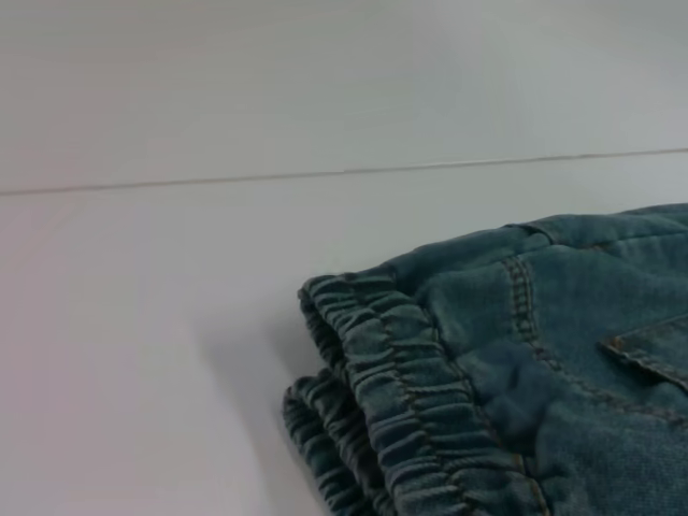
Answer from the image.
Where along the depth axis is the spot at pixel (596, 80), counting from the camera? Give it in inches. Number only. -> 23.9
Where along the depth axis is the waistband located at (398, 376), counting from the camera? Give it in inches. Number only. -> 9.1
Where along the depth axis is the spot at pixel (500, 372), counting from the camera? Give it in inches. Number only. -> 9.7
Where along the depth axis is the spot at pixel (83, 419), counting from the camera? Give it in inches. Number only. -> 9.2
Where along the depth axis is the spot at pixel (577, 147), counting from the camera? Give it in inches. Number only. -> 19.0
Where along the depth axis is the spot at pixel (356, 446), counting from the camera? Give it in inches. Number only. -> 8.8
